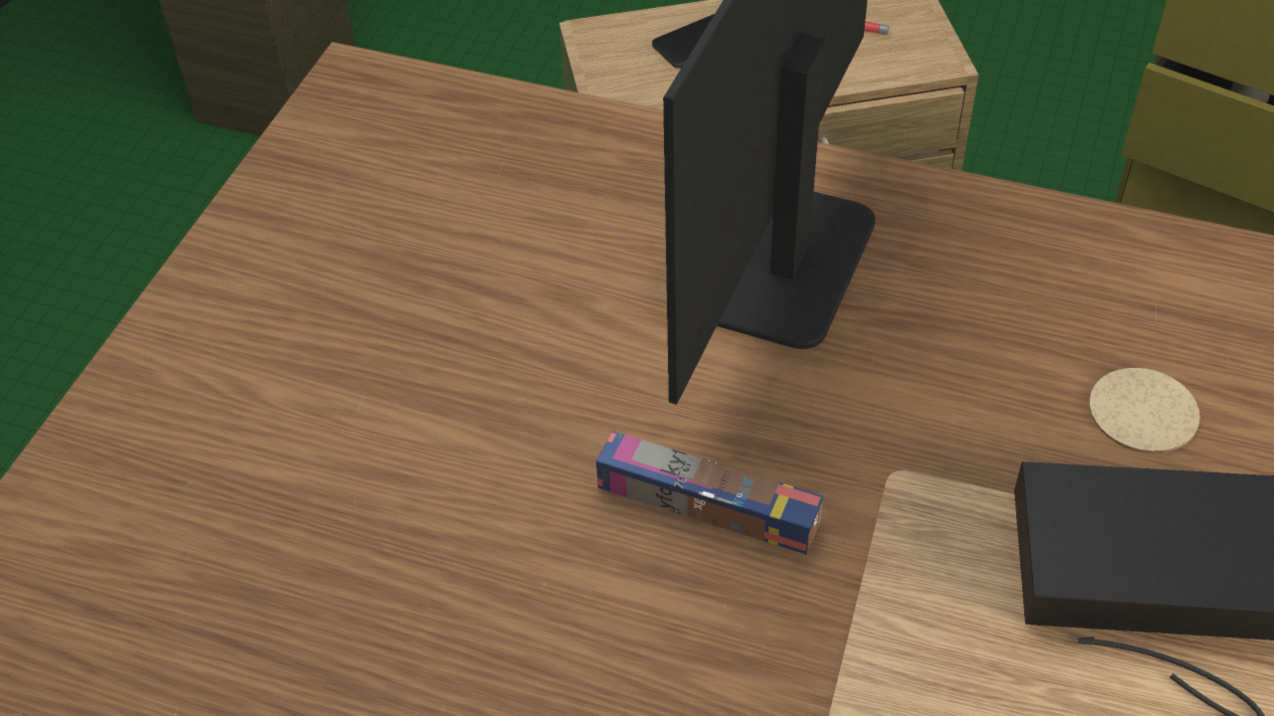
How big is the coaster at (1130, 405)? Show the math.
True size ≈ 10.2 cm
Endpoints: (1093, 390), (1195, 431)
Size in the image = √((1195 − 1093)² + (431 − 390)²) = 110 px
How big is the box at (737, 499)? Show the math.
True size ≈ 21.0 cm
Endpoints: (599, 456), (817, 525)
Size in the image = √((817 − 599)² + (525 − 456)²) = 229 px
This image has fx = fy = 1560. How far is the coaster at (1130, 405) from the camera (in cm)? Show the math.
Depth = focal length × true size ÷ size in the image = 1560 × 10.2 ÷ 110 = 144.7 cm
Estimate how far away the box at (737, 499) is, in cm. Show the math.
Depth = focal length × true size ÷ size in the image = 1560 × 21.0 ÷ 229 = 143.1 cm
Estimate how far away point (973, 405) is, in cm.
151.4
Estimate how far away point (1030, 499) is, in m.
1.38
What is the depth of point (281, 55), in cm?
273.1
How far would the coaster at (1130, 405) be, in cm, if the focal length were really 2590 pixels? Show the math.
Depth = focal length × true size ÷ size in the image = 2590 × 10.2 ÷ 110 = 240.2 cm
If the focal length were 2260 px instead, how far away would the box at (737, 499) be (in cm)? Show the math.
Depth = focal length × true size ÷ size in the image = 2260 × 21.0 ÷ 229 = 207.2 cm
